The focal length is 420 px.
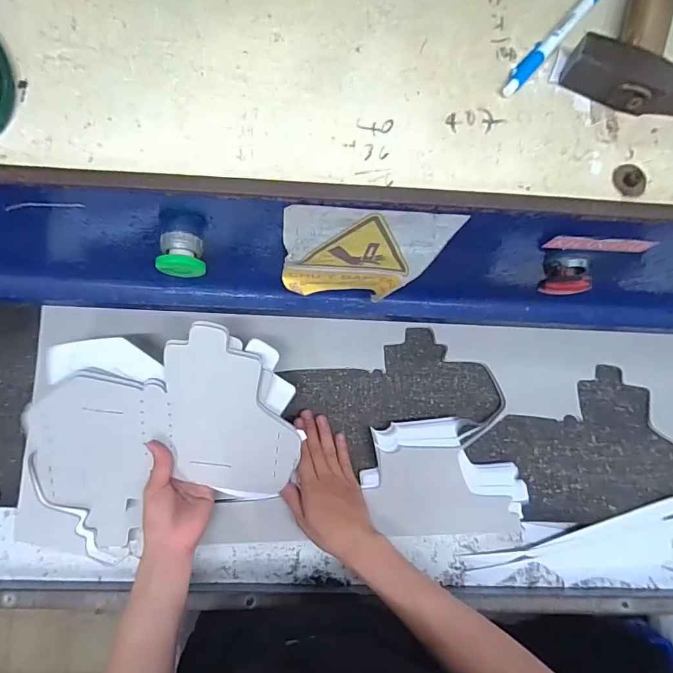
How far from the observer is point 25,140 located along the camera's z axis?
0.899ft

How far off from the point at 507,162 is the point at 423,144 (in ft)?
0.196

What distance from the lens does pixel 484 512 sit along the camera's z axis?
56.2cm

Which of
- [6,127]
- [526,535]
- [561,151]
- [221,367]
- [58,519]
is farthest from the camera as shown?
[526,535]

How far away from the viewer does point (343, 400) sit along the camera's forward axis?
0.561 metres

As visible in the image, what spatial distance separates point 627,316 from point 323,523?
0.429m

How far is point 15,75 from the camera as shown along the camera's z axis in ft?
0.920

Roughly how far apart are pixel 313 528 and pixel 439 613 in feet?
0.512

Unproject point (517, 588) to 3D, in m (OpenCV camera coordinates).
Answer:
(0.247, 0.349, 0.562)

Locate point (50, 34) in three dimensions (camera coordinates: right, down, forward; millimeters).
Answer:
(-196, -203, 293)

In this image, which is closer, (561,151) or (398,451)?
(561,151)

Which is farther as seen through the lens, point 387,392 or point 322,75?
point 387,392

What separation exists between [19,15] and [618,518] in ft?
2.673

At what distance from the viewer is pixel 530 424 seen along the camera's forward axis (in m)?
0.584

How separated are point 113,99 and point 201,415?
0.299 m

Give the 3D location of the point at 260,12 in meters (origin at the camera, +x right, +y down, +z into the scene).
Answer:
(-0.055, -0.225, 0.316)

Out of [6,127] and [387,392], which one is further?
[387,392]

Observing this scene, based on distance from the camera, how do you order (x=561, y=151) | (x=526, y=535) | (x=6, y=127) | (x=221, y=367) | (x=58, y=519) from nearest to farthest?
(x=6, y=127)
(x=561, y=151)
(x=221, y=367)
(x=58, y=519)
(x=526, y=535)

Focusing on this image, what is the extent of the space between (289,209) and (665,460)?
0.617 metres

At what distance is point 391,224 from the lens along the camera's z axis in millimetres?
315

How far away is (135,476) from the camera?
1.543 ft

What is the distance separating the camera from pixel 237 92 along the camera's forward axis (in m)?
0.302

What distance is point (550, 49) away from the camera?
32.9 cm
